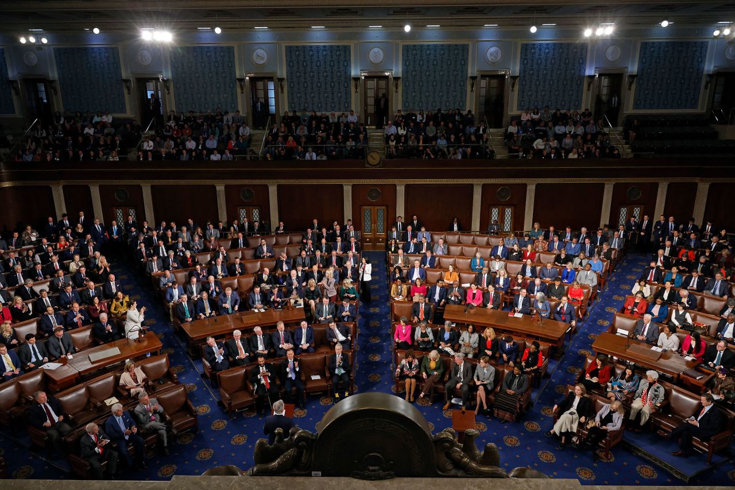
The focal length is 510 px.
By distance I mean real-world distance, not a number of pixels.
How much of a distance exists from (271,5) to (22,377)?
12.5 metres

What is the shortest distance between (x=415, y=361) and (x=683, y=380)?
4413mm

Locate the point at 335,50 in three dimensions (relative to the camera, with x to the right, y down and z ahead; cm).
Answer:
(-125, -758, 1975)

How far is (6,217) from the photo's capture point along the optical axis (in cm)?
1666

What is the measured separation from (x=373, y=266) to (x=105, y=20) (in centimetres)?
1358

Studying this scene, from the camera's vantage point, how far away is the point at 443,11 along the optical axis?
17734mm

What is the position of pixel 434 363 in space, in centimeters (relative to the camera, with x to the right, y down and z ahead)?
(118, 207, 882)

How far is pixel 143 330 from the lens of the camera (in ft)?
32.8

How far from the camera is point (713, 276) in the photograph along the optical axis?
1226 cm

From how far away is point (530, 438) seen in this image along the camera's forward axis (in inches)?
309

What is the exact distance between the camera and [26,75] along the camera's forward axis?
65.6 feet

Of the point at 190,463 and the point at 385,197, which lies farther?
the point at 385,197

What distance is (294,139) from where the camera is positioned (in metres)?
17.8

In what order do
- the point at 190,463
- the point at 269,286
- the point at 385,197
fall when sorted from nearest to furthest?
1. the point at 190,463
2. the point at 269,286
3. the point at 385,197

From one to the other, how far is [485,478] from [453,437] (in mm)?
210

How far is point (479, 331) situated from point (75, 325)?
8151mm

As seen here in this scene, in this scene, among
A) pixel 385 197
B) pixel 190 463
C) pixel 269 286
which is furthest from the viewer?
pixel 385 197

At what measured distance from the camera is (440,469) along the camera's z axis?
7.16 feet

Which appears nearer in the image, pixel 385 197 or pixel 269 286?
pixel 269 286

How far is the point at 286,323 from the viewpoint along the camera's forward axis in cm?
1057

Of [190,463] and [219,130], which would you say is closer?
[190,463]

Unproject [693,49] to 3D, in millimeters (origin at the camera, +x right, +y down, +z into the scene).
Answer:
(12512, -7518, 19406)

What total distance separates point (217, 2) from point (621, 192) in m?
14.5
